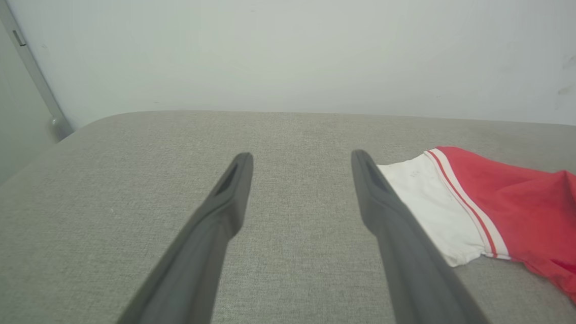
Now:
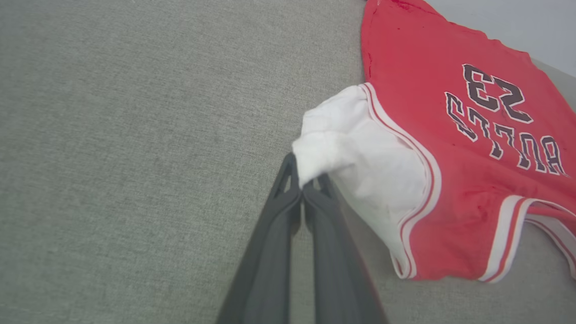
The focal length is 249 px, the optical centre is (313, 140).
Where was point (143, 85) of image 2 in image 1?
[115, 311]
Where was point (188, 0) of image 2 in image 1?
[162, 192]
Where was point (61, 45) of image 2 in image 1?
[42, 281]
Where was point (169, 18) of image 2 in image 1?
[143, 219]
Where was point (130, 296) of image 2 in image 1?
out of view
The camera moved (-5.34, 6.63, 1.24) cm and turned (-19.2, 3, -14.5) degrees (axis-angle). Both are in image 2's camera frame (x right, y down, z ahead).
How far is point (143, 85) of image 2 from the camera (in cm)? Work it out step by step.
In image 1: (115, 311)
Lens distortion: too large to triangulate
Depth by eye ≈ 18.7 cm
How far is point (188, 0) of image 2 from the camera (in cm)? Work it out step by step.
In image 1: (162, 192)
Lens distortion: small
Without the rotation = (162, 192) rotated by (19.2, -3, 14.5) degrees = (144, 66)
Parallax in y = 66 − 0 = 66 px
Pixels from centre = 66 − 140 = -74 px
Depth = (focal length × move down − pixels from centre × move ahead) / parallax = (249 × 6.63 − (-74) × 1.24) / 66 = (1650.87 − (-91.76)) / 66 = 1742.63 / 66 = 26.4 cm
